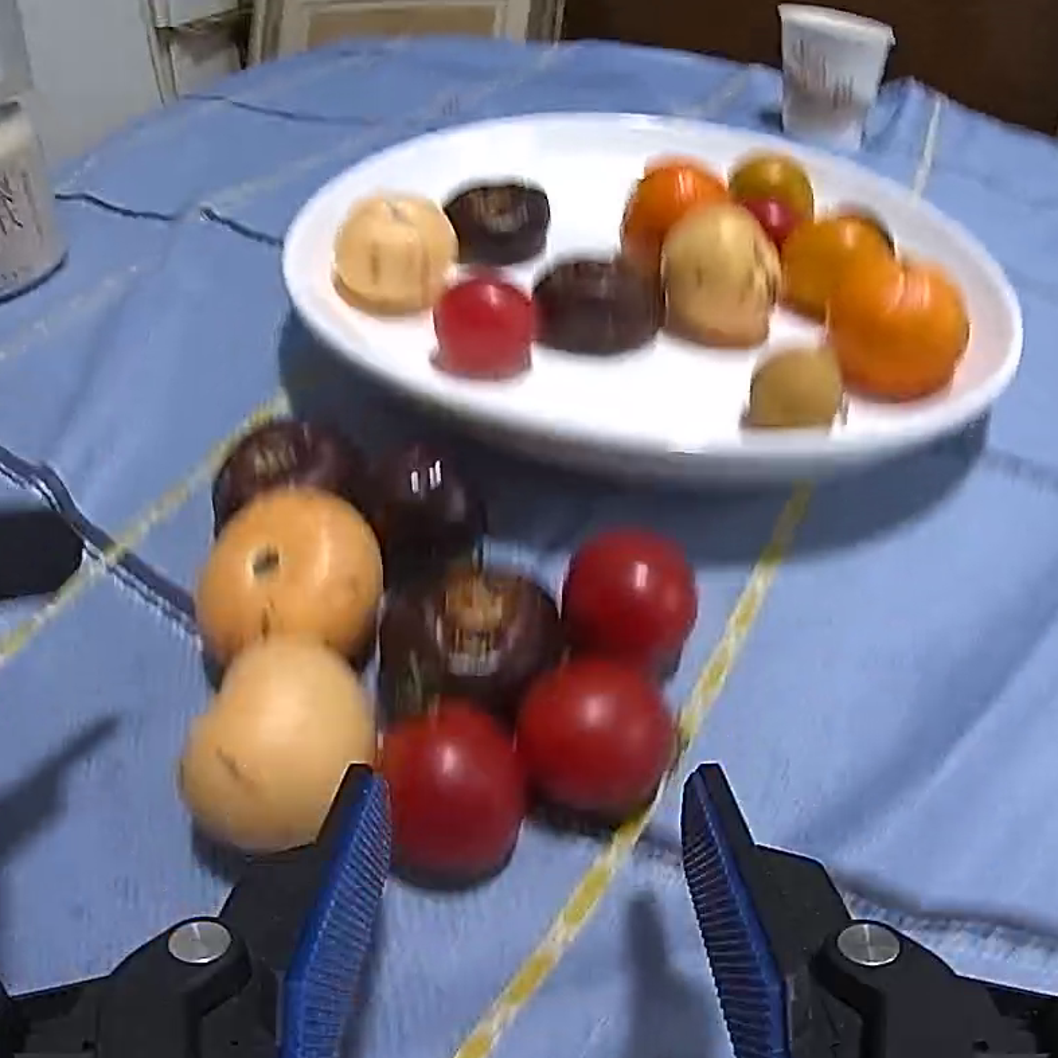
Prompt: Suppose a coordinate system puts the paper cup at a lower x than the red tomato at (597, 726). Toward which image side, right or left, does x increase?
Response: left

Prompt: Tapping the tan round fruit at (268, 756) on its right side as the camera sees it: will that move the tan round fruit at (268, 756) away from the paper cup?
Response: yes

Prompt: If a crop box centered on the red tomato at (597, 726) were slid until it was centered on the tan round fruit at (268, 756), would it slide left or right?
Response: left

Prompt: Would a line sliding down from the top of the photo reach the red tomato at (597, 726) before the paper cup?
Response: no

